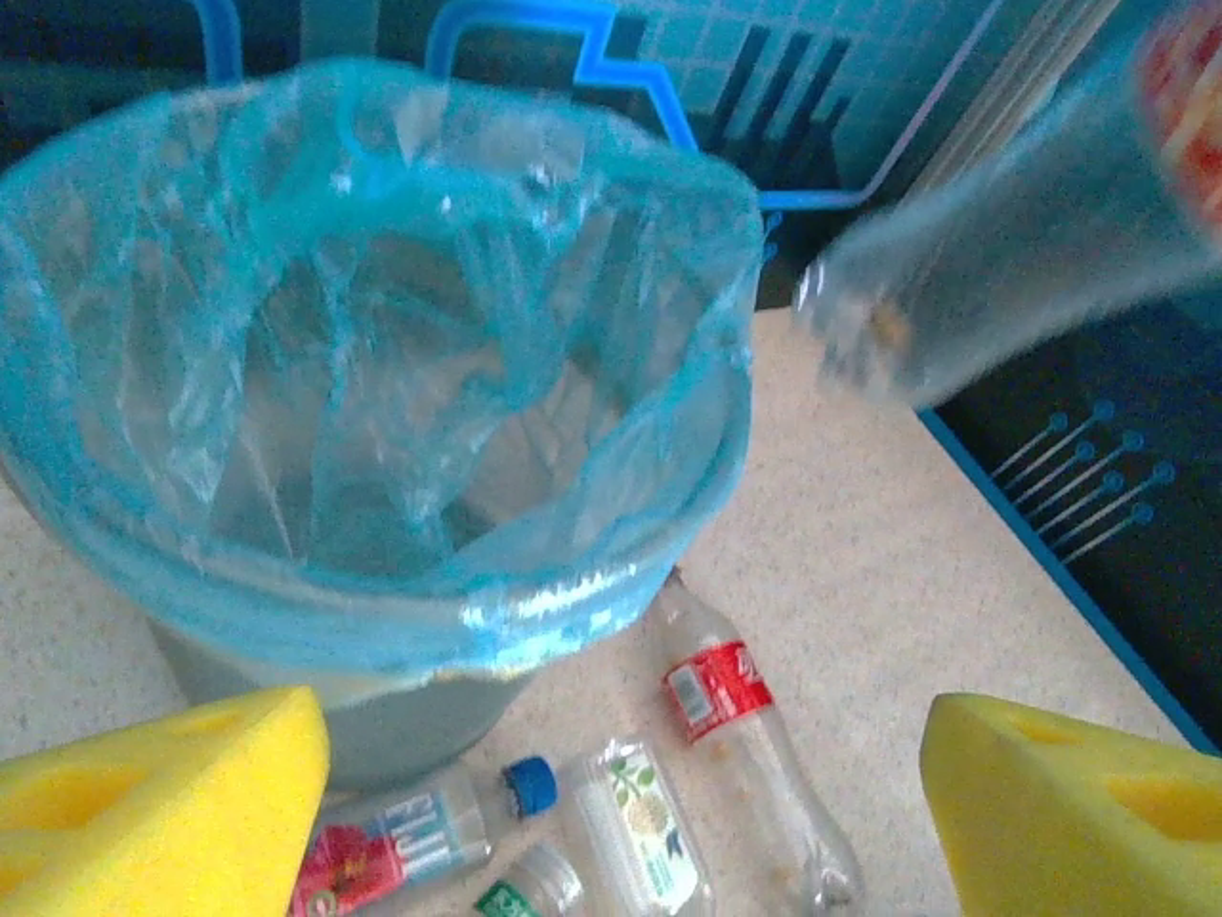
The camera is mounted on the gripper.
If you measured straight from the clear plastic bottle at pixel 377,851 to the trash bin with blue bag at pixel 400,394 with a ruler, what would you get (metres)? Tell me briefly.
I'd say 0.223 m.
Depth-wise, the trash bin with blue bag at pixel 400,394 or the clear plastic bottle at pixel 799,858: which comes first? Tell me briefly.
The trash bin with blue bag is in front.
